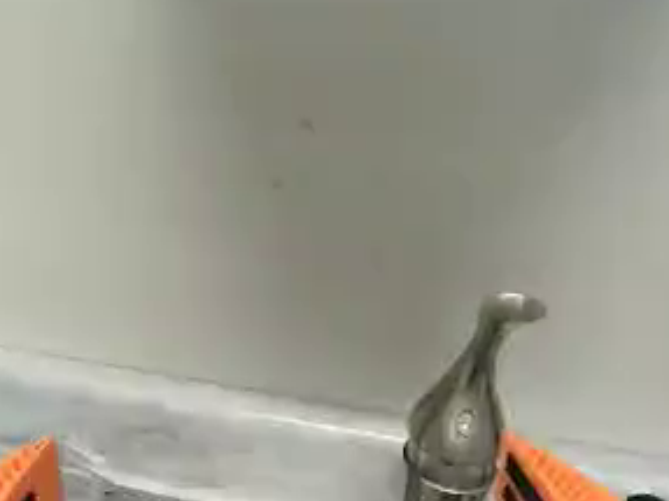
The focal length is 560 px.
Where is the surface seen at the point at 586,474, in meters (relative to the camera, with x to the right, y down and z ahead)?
(0.168, 0.152, 0.375)

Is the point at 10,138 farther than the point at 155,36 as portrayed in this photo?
Yes

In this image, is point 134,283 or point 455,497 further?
point 134,283

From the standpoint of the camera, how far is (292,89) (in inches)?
12.92

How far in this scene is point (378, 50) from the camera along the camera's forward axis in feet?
1.028

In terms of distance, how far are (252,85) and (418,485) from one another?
0.239 metres

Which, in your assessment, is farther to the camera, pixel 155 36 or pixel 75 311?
pixel 75 311

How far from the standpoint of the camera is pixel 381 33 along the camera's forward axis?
0.310 metres

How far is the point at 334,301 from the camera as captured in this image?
37.8 cm

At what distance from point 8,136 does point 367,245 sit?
25.3 centimetres

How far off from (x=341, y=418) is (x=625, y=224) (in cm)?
22.0

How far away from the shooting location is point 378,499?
406 millimetres

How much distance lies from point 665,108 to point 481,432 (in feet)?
0.608

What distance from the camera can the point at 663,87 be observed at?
30.0 centimetres

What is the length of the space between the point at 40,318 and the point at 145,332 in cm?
9.4

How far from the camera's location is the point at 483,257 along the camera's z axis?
349mm

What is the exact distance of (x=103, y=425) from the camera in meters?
0.430

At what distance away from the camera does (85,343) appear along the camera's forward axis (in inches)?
17.04

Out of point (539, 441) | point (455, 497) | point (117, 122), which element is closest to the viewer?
point (455, 497)

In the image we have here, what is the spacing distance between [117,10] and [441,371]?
30.3 cm

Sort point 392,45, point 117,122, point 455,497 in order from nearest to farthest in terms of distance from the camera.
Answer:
point 455,497 → point 392,45 → point 117,122

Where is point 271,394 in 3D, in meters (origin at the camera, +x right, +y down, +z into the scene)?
(-0.049, 0.114, 0.419)

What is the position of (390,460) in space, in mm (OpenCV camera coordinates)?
(40, 154, 395)
